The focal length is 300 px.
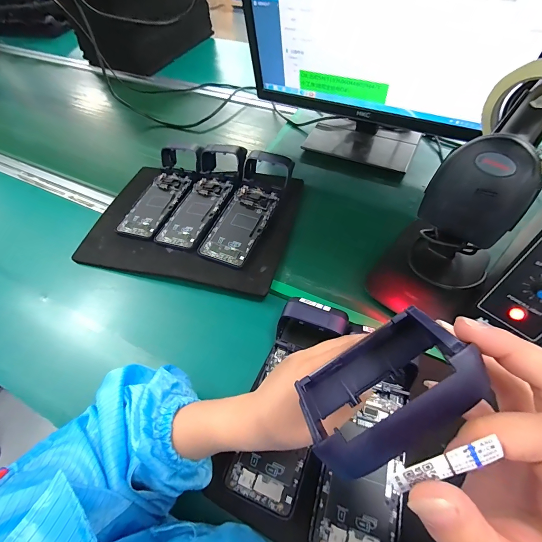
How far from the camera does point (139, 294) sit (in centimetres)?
136.3

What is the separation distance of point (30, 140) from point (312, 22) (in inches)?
51.77

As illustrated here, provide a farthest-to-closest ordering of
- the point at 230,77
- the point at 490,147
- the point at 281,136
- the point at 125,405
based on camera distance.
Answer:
1. the point at 230,77
2. the point at 281,136
3. the point at 125,405
4. the point at 490,147

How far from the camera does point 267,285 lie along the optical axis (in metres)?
0.441

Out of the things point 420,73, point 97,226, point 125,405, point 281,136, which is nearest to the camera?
point 125,405

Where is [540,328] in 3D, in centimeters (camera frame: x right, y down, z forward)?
(27.6, 5.9, 31.1)

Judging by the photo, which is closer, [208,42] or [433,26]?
[433,26]

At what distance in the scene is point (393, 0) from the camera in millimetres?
395

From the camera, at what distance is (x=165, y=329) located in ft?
4.573

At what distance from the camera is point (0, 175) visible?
0.922 m

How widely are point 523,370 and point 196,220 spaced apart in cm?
45.4

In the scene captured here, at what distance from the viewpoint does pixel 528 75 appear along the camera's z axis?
274 mm

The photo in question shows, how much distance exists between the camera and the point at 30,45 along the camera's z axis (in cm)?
115.1

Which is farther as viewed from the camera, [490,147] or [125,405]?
[125,405]

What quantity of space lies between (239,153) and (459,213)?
1.277 feet

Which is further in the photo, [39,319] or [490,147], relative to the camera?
[39,319]

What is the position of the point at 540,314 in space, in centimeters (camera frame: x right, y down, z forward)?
(27.2, 4.4, 30.6)

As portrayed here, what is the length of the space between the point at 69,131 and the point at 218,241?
1.323 m

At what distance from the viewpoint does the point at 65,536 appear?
0.152 m

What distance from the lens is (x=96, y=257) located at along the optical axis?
0.502 metres

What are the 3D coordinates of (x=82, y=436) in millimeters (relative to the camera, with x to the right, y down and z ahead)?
(-165, 145, 266)

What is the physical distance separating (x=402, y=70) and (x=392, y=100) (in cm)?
4.8

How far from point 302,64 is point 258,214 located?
27.8cm
